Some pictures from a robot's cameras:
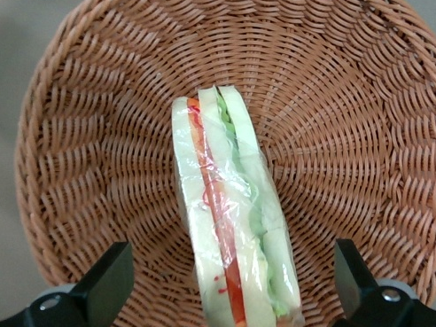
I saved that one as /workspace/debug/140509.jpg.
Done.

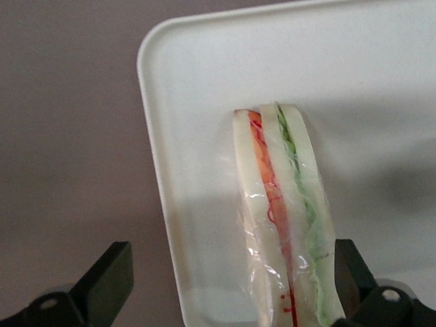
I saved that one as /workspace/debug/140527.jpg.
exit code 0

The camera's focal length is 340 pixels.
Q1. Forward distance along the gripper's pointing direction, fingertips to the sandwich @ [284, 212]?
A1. About 0.027 m, forward only.

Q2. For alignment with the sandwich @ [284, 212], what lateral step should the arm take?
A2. It comes to 0.028 m to the right.

